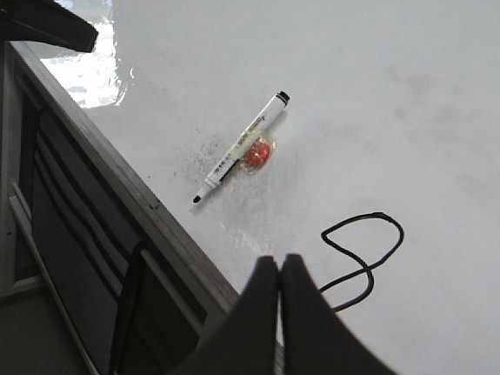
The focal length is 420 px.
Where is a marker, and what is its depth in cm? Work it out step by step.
Pixel: (275, 106)
Endpoints: (193, 202), (285, 94)
Size in the image = √((285 − 193)² + (202 − 94)²) = 142 px
Real size ≈ 14.2 cm
Distance from the camera = focal length × real size / size in the image = 420 × 14.2 / 142 = 42.0 cm
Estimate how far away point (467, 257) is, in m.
0.311
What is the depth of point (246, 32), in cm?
51.9
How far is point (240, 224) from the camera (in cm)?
40.1
